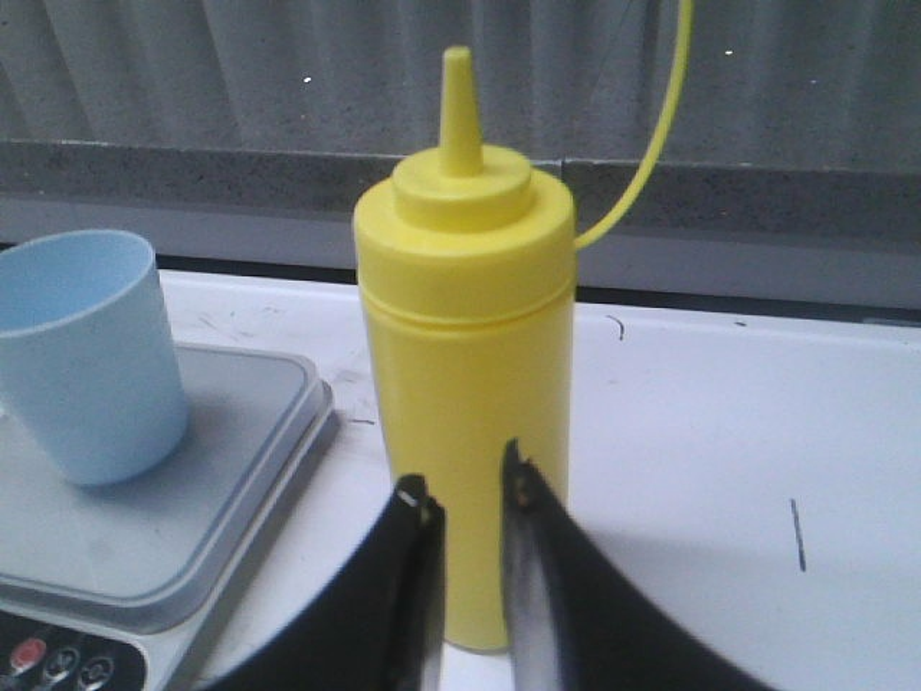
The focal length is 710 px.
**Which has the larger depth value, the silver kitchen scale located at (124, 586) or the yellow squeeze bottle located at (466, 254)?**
My answer is the silver kitchen scale.

